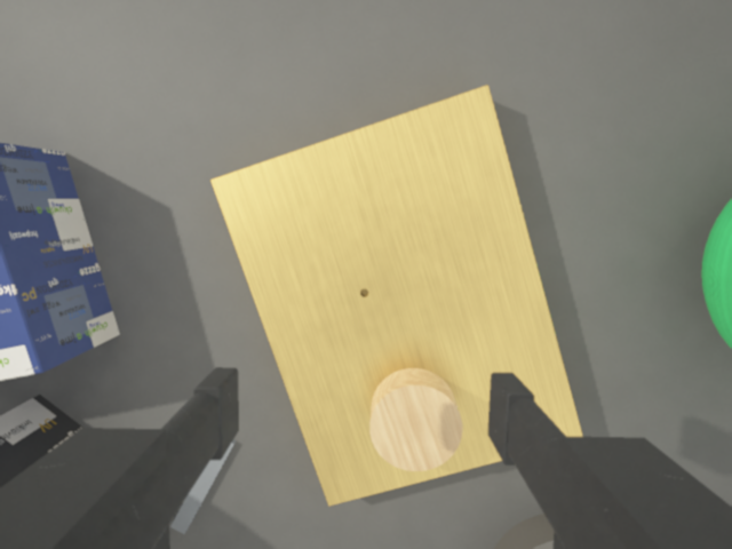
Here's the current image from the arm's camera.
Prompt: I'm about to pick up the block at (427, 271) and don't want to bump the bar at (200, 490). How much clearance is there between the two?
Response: 5 cm

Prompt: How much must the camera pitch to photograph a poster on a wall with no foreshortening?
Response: 80°

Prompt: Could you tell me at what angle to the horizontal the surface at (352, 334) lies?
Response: 0°

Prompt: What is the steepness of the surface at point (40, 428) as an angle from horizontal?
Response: 90°

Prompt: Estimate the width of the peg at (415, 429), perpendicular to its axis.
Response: 5 cm

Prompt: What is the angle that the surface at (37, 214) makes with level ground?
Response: 90°

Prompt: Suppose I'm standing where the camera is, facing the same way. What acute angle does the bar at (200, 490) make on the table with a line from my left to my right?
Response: 61°

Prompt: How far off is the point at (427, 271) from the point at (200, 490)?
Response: 21 cm

